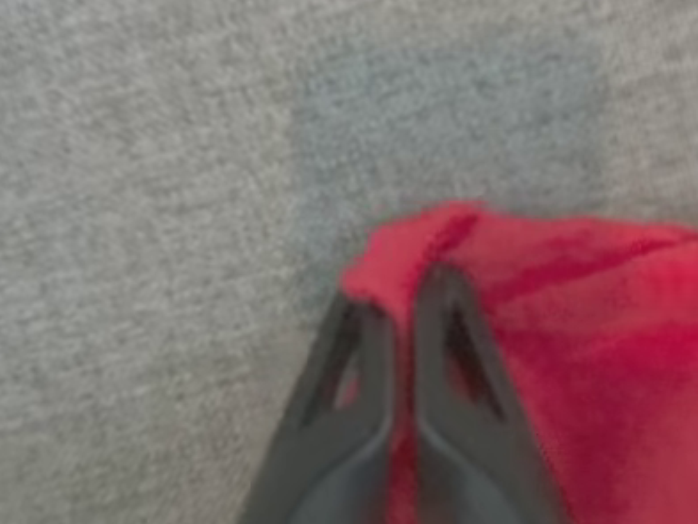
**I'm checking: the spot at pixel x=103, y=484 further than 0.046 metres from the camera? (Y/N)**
Y

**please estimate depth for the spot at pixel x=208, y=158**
~9.7 centimetres

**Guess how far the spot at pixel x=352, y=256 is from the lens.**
~9.6 centimetres

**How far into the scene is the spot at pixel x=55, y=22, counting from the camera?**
~9.8 centimetres

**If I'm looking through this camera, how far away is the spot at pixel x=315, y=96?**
~9.5 centimetres

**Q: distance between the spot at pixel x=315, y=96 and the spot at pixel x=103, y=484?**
~5.1 centimetres

